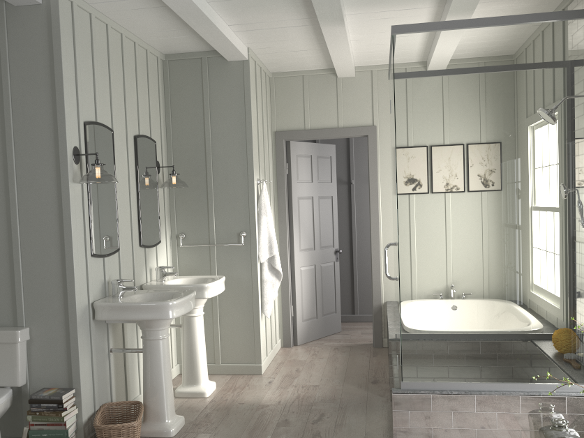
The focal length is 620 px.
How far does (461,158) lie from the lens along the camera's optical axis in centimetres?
320

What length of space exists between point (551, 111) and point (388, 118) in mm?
2999

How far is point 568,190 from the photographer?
3134 millimetres

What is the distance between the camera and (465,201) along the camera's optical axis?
10.5 feet

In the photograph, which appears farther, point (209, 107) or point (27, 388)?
point (209, 107)

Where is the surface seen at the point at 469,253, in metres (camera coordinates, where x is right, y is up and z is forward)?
(0.92, -0.18, 3.21)

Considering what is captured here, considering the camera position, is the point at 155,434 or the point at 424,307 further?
the point at 155,434

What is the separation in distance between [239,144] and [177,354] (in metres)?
1.92

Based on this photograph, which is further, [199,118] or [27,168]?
[199,118]

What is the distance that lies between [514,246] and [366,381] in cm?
222

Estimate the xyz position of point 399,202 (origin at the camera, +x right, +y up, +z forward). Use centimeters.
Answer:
(56, 8, 325)

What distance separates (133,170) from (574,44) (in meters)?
3.00

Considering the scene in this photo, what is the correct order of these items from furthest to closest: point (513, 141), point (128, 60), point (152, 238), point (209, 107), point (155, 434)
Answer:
point (209, 107) > point (152, 238) > point (128, 60) > point (155, 434) > point (513, 141)

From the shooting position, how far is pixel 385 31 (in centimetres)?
489

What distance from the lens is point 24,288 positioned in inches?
144

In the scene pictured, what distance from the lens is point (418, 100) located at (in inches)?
127

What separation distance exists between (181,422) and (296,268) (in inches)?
101

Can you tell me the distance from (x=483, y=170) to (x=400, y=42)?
78 centimetres

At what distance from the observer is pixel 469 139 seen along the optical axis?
319 cm

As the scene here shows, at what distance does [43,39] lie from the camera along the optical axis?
11.8ft

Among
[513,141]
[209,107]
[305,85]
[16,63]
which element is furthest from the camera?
[305,85]

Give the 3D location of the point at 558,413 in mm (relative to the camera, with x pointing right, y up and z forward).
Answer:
(1346, -987, 3127)

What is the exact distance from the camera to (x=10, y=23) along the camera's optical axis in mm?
3627
